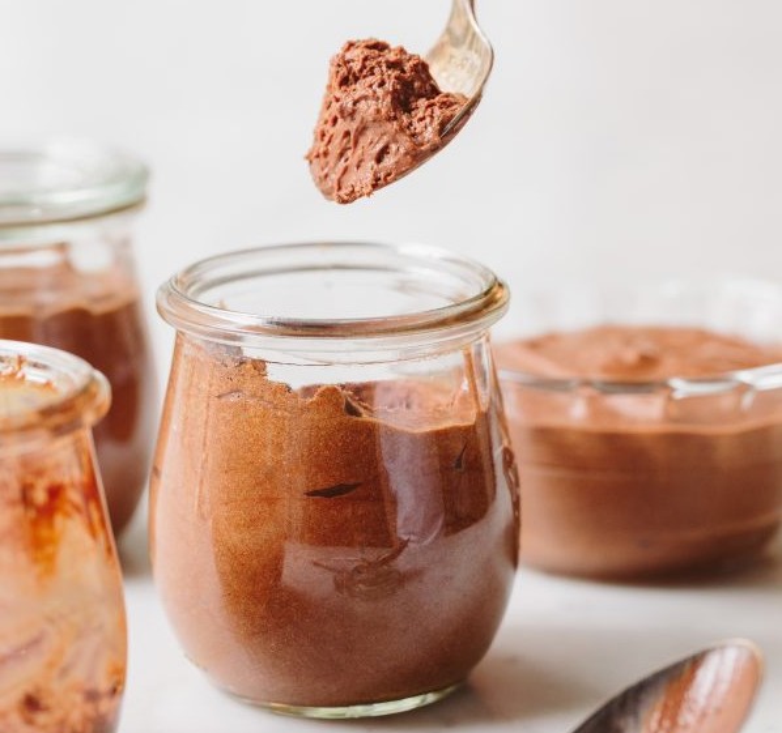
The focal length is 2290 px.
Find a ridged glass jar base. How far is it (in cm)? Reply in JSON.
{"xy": [355, 708], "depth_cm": 43.7}
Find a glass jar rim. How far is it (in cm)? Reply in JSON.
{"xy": [332, 258], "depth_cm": 46.7}
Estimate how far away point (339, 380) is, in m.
0.43
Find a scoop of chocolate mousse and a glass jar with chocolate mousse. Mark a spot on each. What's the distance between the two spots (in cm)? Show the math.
Scoop of chocolate mousse: pixel (377, 119), depth ≈ 43.5 cm
Glass jar with chocolate mousse: pixel (335, 474), depth ≈ 41.7 cm
Offset in the image plane ≈ 6.7 cm
Depth offset = 43.5 - 41.7 = 1.8 cm
Straight-line distance = sqrt(offset in the image plane^2 + depth offset^2) = sqrt(6.7^2 + 1.8^2) = 6.9 cm
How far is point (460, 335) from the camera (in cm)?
42.9
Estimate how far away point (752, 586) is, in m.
0.51
